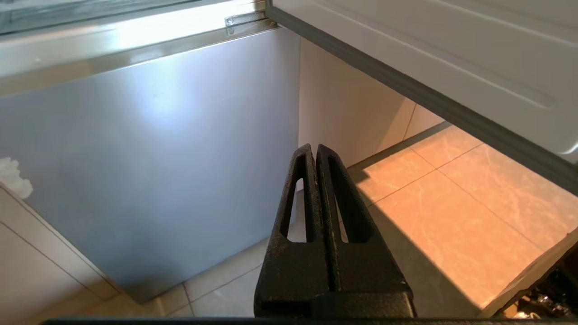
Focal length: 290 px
Which is nearer to us in this shot, pixel (143,104) or pixel (443,176)?
A) pixel (143,104)
B) pixel (443,176)
=> A
Which one is closer up, pixel (208,266) or pixel (190,134)?
A) pixel (208,266)
B) pixel (190,134)
=> B
I'm wondering how far pixel (223,66) is from pixel (101,192).
A) 36cm
B) 17cm
=> A
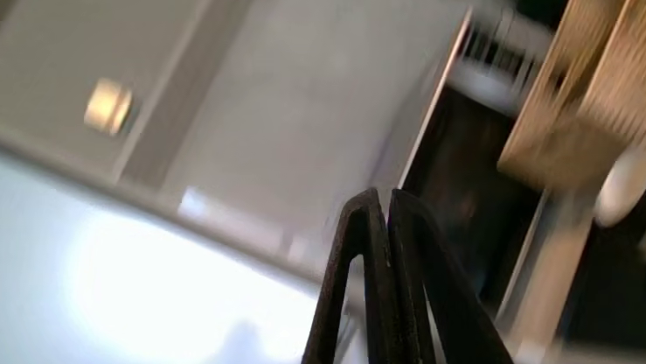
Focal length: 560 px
Which is nearer to us in this shot, pixel (417,28) or pixel (247,292)?
A) pixel (247,292)
B) pixel (417,28)
=> A
Which one is closer up, pixel (641,326) or pixel (364,156)?
A) pixel (641,326)
B) pixel (364,156)
=> A
I'm wondering how far pixel (417,28) is from pixel (364,156).
A) 21cm
B) 37cm
=> B
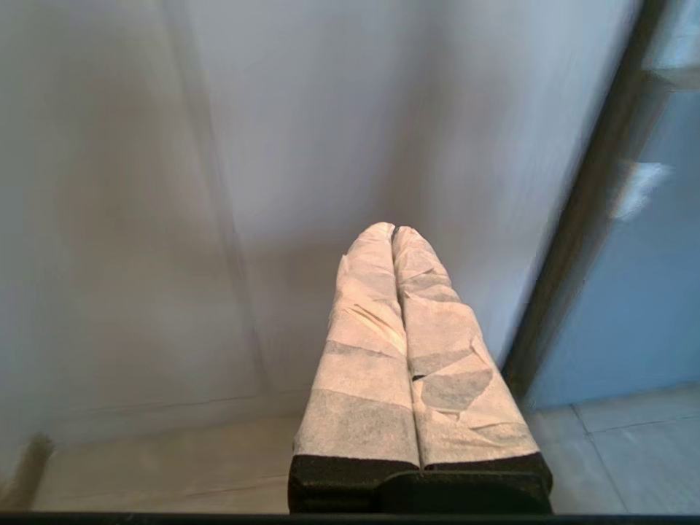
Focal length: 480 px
Which is nearer to us in this shot, pixel (634,324) or pixel (655,448)?
A) pixel (634,324)
B) pixel (655,448)
=> A
Which one is closer up, pixel (124,262) or pixel (599,270)?
A) pixel (124,262)
B) pixel (599,270)
=> A
I'm wondering how far pixel (124,262) is from pixel (655,448).
A) 448cm
B) 225cm
C) 113cm
=> C
